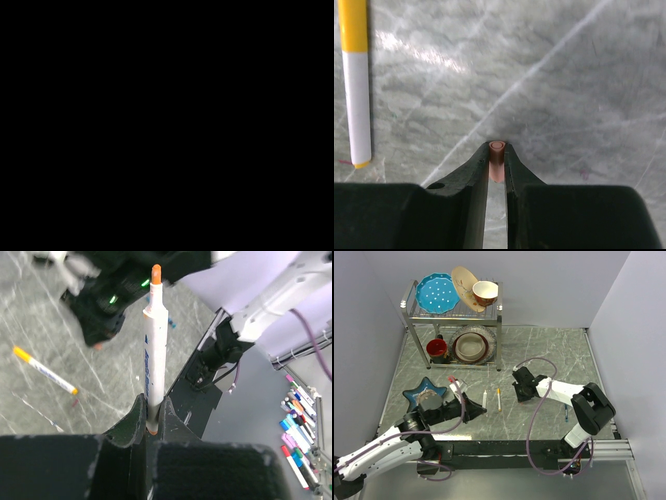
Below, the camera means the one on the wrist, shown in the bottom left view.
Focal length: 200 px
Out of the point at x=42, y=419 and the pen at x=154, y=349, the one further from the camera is the point at x=42, y=419.
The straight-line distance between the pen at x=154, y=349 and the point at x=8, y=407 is 12.2 in.
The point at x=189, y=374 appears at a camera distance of 20.2 in.
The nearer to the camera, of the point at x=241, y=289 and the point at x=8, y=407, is the point at x=8, y=407.
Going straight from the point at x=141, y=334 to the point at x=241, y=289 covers 16.3 in.
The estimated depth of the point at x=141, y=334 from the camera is 19.7 in.
